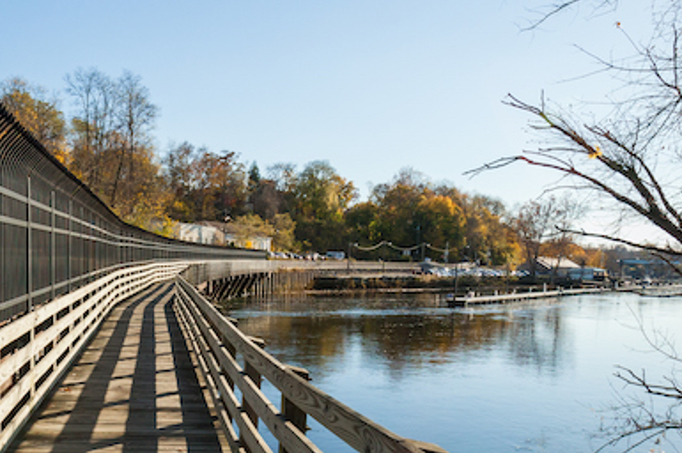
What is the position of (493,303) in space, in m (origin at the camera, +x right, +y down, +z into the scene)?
(11.85, 6.50, 64.79)

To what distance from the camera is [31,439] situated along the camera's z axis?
6.83 m

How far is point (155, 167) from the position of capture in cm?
6993

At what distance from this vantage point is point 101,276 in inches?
710

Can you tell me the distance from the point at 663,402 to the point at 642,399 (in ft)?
3.29

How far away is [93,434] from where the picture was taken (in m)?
7.23

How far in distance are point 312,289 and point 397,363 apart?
173 feet

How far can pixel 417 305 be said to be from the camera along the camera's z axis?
60.0m

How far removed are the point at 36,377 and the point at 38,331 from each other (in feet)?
3.07

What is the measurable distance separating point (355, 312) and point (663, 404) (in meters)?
31.3

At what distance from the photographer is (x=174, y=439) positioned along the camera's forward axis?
7.33 meters

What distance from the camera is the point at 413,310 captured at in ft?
177

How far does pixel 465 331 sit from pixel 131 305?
21.5m

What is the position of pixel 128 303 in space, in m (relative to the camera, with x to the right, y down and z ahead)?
(-7.08, 2.54, 24.59)

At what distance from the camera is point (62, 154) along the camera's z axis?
6388cm

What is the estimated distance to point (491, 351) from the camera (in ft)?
107

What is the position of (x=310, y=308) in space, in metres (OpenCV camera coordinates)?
(-2.17, 5.56, 51.20)
